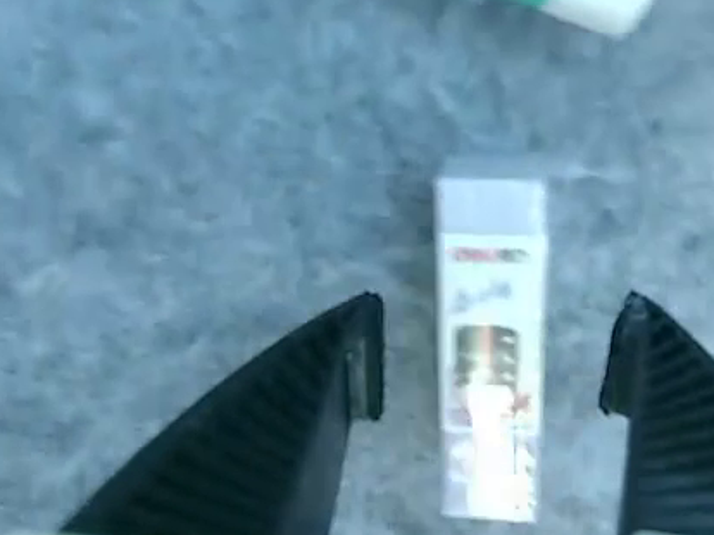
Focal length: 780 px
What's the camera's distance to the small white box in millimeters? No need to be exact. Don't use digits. one hundred sixteen millimetres
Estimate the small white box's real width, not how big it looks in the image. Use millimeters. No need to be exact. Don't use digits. sixteen millimetres
